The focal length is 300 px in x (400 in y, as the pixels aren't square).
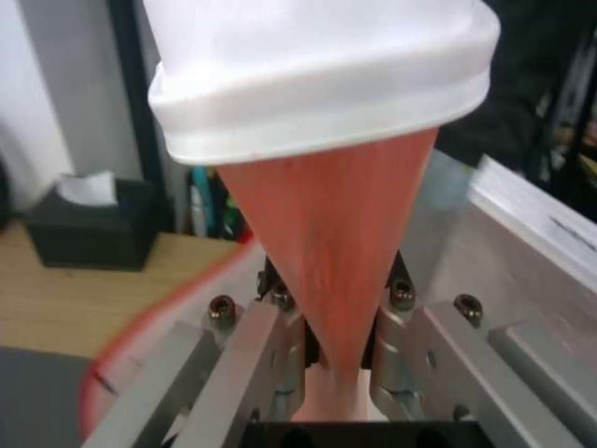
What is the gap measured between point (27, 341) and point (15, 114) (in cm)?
34.3

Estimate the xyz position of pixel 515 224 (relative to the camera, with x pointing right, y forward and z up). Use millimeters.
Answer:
(178, 247, 0)

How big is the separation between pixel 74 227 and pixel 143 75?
0.960 ft

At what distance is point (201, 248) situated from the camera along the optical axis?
0.677 m

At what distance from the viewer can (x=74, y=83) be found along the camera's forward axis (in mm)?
607

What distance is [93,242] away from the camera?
58.0 cm

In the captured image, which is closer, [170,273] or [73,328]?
[73,328]

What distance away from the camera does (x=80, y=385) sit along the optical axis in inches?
18.00

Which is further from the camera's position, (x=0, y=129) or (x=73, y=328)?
(x=0, y=129)

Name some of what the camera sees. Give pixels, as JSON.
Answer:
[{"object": "red cup", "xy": [329, 274]}]

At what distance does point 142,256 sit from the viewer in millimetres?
612

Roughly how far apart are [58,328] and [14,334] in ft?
0.210

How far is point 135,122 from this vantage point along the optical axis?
71.0cm

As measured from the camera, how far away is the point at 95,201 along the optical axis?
0.594 m

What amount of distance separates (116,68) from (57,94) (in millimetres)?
150

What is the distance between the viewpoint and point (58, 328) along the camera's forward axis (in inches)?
20.35

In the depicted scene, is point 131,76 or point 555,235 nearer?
point 555,235

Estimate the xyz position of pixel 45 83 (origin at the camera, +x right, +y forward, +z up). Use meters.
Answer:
(-0.474, 0.557, 0.195)
